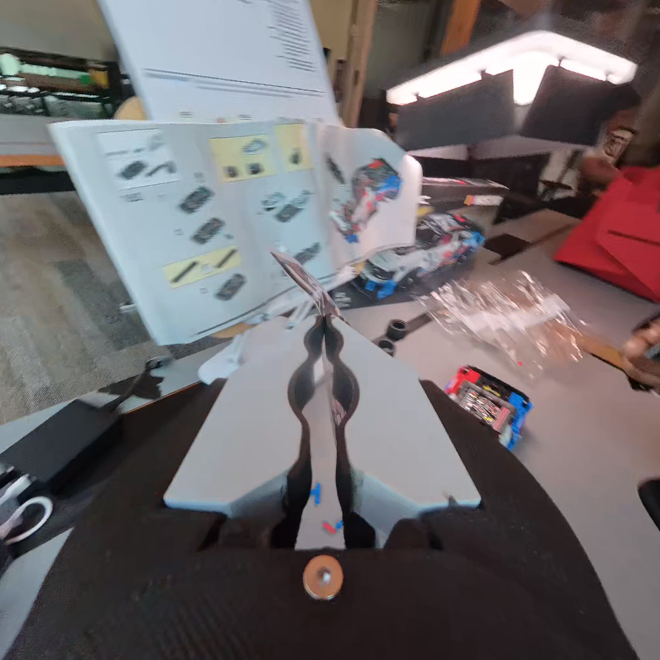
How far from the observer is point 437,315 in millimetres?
769

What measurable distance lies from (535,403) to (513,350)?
0.391 ft

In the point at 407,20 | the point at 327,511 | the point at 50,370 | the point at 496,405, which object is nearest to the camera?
the point at 327,511

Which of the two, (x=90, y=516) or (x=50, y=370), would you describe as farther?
(x=50, y=370)

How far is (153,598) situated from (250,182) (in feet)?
1.303

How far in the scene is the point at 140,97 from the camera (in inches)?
11.87

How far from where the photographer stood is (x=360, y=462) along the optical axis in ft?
0.232

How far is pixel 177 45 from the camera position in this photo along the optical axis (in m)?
0.328

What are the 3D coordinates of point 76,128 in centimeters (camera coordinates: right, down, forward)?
(-19.7, -15.4, 26.8)

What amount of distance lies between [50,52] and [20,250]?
1.806 meters

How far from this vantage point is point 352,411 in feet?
0.301

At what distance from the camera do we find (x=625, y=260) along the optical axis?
929 mm

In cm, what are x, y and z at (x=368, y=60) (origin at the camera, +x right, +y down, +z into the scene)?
(54.3, -363.8, 481.9)

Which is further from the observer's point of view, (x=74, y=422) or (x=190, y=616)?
(x=74, y=422)

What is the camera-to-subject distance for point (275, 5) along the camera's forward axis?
421 mm

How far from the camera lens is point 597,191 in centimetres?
249.3

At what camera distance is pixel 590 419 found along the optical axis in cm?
57.5

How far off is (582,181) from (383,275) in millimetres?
2805

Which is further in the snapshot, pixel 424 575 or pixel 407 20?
pixel 407 20

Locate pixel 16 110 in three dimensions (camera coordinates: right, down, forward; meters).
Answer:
(-2.923, -2.028, 3.229)

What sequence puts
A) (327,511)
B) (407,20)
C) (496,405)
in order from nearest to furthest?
(327,511) < (496,405) < (407,20)

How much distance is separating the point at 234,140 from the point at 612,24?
696.3 cm

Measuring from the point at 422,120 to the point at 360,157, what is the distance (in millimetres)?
112
